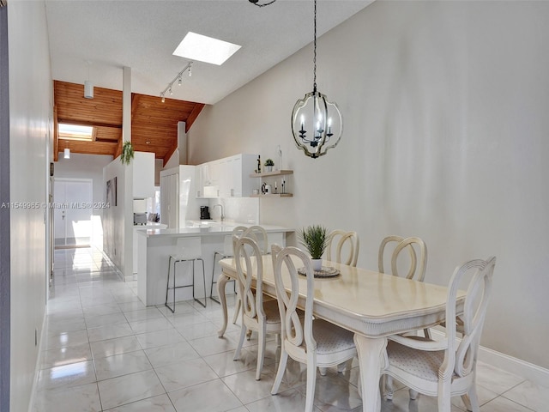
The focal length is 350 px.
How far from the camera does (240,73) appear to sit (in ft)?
19.6

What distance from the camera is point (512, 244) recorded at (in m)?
2.72

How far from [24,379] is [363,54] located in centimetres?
415

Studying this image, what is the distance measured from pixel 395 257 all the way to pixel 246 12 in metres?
3.13

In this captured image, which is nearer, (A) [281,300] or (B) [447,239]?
(A) [281,300]

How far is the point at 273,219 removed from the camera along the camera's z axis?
5.82 meters

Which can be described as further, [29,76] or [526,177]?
[526,177]

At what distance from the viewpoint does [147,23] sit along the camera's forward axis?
4258 millimetres

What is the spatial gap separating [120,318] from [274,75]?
417 centimetres

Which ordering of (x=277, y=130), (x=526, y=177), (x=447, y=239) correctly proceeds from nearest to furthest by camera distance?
(x=526, y=177), (x=447, y=239), (x=277, y=130)

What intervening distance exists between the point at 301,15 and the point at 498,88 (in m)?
2.36

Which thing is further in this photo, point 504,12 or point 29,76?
point 504,12

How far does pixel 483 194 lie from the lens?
2.90 meters

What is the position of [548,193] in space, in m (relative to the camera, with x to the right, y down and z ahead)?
(1.94, -0.09, 2.52)

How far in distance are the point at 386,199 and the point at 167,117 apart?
23.2 feet

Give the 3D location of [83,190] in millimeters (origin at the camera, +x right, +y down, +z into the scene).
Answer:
(-6093, -507, 11328)

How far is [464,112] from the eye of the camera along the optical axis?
306 cm

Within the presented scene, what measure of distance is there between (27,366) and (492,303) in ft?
10.7

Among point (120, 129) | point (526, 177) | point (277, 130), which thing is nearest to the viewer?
point (526, 177)

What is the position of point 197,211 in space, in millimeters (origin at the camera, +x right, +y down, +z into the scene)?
(-1766, 128, 8164)

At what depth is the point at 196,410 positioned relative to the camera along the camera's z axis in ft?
7.31

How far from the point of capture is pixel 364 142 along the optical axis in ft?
13.3

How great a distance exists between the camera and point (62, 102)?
26.5ft
